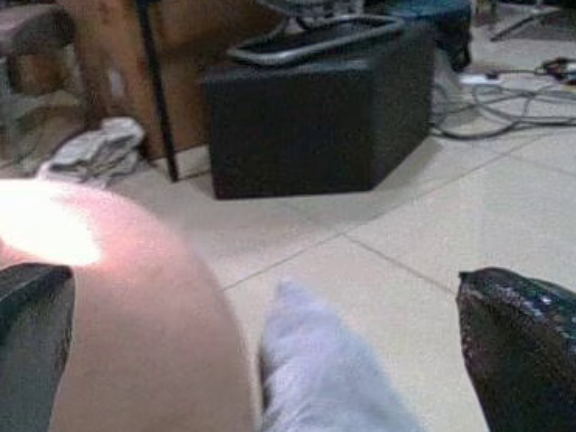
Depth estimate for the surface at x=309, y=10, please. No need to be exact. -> I'd estimate 132cm.
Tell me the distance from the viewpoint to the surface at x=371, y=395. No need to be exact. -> Approximately 45cm.
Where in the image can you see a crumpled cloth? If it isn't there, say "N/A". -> x=93, y=151
